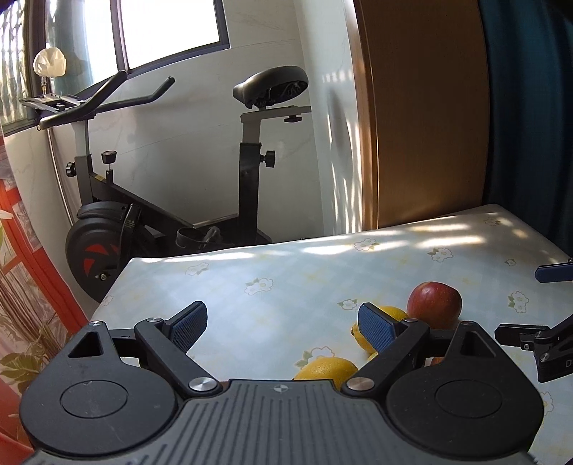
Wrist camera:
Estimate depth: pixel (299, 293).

Roughly 38.7 cm from the viewpoint.

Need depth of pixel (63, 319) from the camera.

Around 56.9 cm.

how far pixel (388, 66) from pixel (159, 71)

~87.0 cm

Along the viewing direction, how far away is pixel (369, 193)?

Around 52.7 cm.

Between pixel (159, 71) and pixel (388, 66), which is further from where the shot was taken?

Pixel (159, 71) is further away.

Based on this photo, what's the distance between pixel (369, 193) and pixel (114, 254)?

I get 88.1 cm.

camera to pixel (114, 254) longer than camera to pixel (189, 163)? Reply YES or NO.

NO

